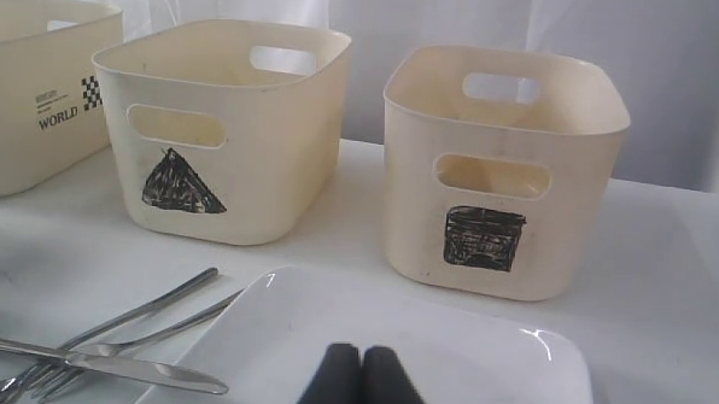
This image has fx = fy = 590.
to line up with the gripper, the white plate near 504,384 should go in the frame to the left.
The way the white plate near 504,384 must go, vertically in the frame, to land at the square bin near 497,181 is up.
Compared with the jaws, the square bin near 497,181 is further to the right in the image.
